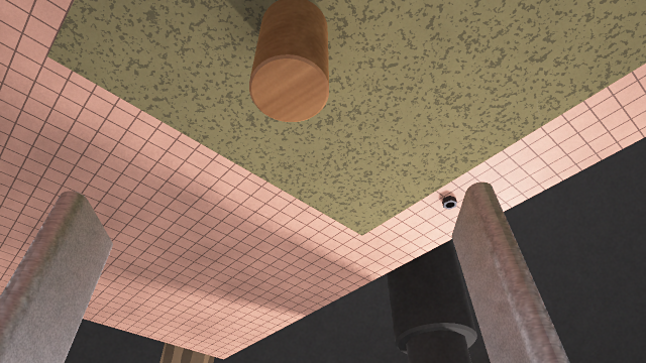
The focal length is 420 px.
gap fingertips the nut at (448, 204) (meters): 0.240
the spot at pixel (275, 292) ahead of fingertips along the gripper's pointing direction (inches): 6.1
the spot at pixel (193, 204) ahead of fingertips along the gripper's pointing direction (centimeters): 15.1
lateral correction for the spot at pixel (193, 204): left
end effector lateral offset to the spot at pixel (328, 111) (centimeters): right by 1.7
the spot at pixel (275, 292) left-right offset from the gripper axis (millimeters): left by 34
